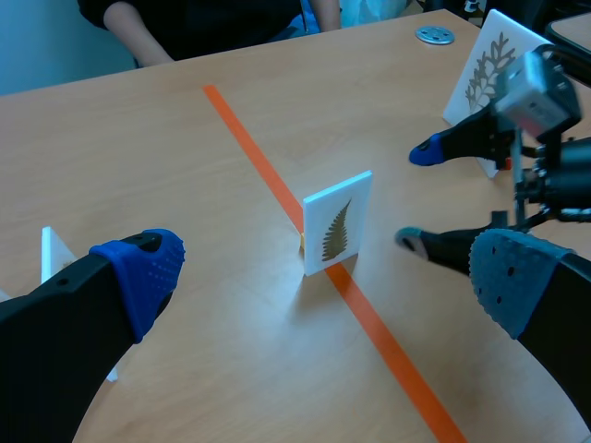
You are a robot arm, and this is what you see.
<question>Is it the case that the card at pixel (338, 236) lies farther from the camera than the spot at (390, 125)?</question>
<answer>no</answer>
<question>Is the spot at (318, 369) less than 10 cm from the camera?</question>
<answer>no</answer>
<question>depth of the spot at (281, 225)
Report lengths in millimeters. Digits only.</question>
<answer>393</answer>
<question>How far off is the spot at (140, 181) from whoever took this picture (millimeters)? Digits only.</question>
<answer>424</answer>
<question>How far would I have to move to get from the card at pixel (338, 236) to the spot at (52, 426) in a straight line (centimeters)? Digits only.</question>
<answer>28.3</answer>
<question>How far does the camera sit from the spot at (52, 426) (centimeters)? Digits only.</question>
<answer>6.7</answer>
